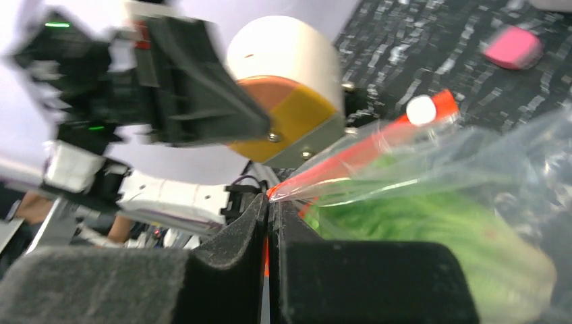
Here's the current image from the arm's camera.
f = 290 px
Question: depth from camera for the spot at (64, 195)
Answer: about 47.6 cm

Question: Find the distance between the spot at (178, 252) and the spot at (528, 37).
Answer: about 46.3 cm

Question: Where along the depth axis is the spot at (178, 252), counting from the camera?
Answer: about 3.3 cm

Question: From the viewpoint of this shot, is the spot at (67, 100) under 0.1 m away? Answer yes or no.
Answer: no

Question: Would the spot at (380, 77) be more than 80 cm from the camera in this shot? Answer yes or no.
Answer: no

